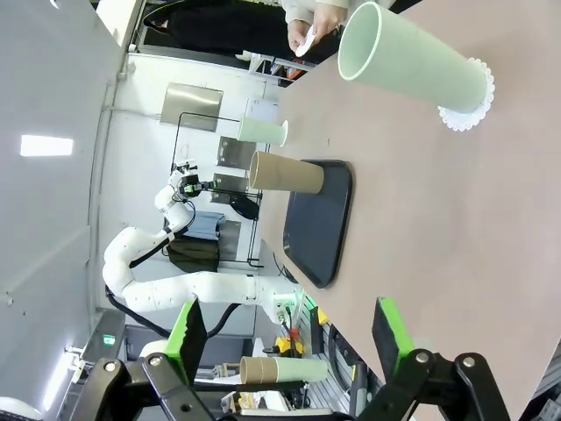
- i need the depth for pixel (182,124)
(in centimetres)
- 407.5 centimetres, roughly.
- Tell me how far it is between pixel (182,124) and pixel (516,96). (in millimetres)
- 4322 millimetres
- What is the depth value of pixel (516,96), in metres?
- 0.248 metres or so.
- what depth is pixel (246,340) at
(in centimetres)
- I'd estimate 493.8 centimetres.
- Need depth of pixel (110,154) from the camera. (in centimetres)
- Roughly 391.9 centimetres.
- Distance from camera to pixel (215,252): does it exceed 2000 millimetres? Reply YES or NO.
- YES.
